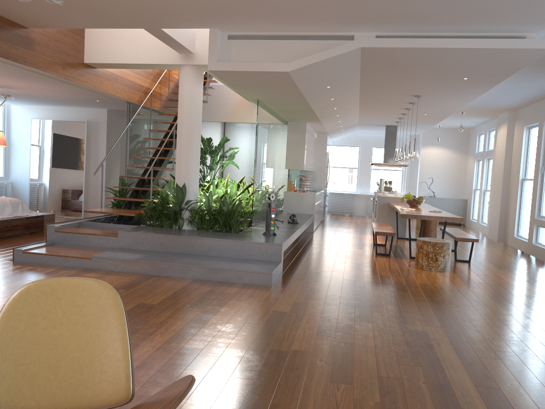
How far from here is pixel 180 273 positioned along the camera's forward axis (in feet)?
17.0

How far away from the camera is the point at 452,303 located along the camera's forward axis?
4.73 metres

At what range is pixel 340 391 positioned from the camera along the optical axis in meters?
2.67

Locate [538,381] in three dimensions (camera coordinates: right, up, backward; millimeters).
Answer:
(1663, -1107, -2952)

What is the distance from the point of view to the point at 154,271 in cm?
524

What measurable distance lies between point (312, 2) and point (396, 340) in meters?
2.90

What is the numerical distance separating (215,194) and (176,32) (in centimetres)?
227

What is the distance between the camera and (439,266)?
6296 mm

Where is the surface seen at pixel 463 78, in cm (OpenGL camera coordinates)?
(243, 160, -599)

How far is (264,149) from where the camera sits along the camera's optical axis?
765 cm

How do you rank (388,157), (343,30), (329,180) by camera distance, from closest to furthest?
(343,30) → (388,157) → (329,180)

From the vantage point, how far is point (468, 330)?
388 centimetres

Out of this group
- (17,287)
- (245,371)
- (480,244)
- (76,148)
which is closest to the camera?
(245,371)

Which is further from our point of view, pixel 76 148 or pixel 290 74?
pixel 76 148

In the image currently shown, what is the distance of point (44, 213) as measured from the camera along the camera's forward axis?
8.15 meters

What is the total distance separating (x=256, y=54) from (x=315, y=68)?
66cm

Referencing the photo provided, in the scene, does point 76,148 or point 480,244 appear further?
point 76,148

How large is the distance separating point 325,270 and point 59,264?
10.5ft

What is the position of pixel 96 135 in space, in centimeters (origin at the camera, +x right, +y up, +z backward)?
(-376, 148, -1007)

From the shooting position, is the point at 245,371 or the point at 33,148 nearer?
the point at 245,371

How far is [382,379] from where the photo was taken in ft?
9.38

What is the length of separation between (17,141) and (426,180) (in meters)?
10.7

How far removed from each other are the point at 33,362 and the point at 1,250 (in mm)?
5164
